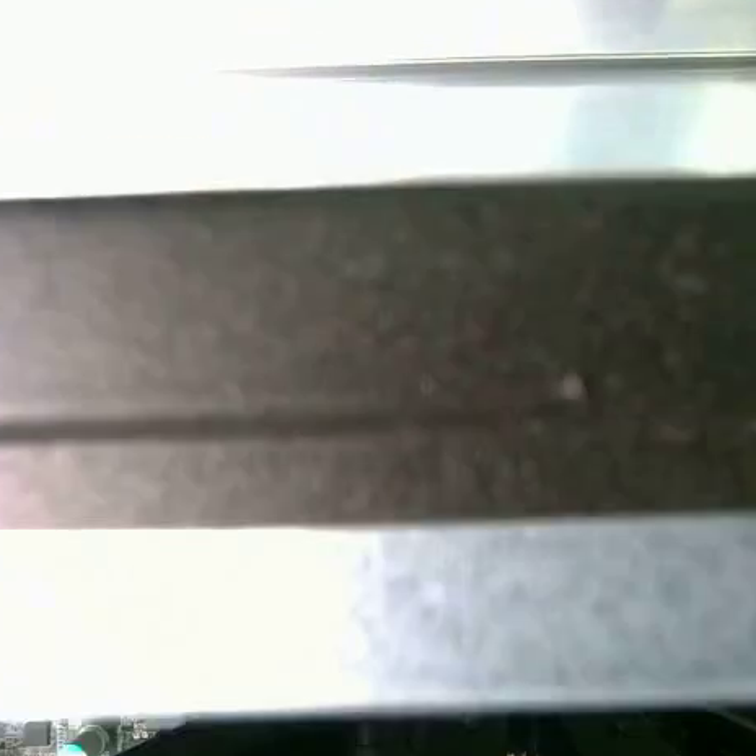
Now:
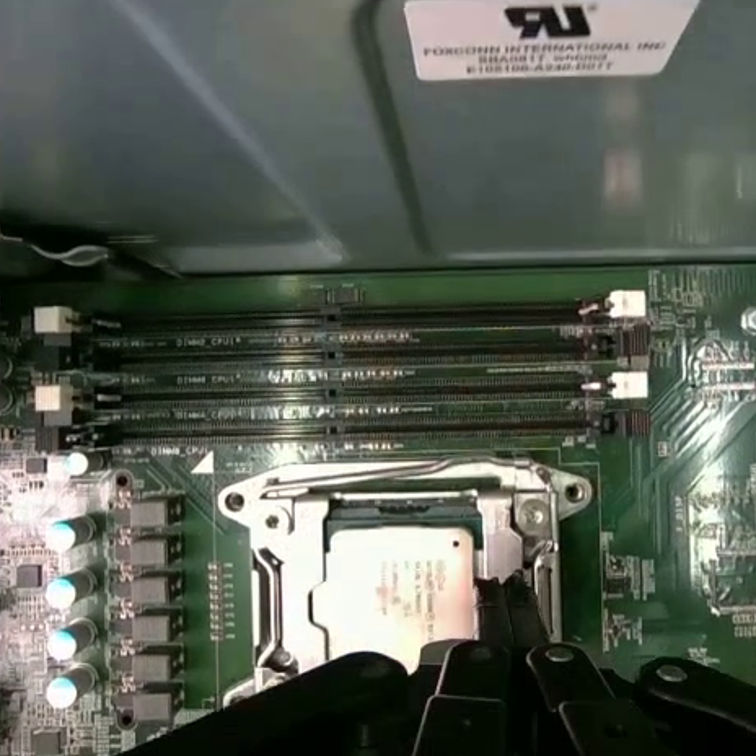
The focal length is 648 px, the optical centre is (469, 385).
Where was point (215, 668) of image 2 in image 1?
out of view
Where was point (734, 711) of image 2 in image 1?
on the gripper
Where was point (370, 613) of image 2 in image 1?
out of view
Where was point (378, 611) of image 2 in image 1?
out of view
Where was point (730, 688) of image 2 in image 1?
on the gripper
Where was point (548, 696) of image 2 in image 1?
on the gripper
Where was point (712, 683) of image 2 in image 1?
on the gripper
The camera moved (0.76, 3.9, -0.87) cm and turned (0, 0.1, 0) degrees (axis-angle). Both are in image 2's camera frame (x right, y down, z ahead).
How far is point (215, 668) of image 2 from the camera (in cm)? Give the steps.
Same point in image 1: out of view, so can't triangulate
Estimated depth ≈ 17.7 cm
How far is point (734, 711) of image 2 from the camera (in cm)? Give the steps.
Same point in image 1: it moves with the camera, so can't triangulate
Estimated depth ≈ 9.7 cm
